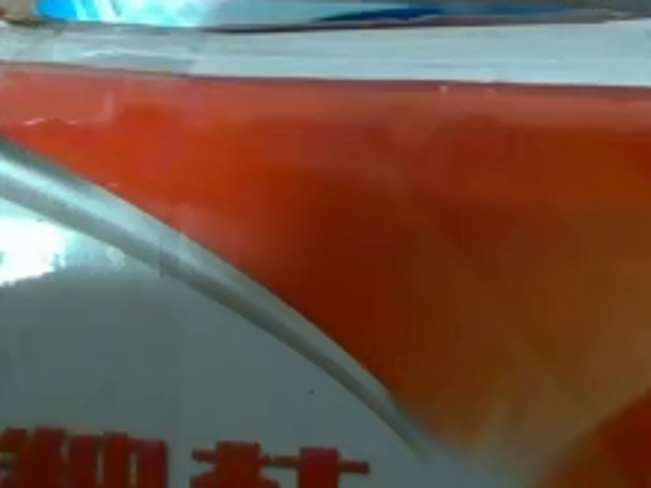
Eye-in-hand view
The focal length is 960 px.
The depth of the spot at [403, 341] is 63 mm.
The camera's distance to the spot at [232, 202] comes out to 61 mm.
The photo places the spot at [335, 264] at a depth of 62 mm.
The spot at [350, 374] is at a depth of 63 mm.
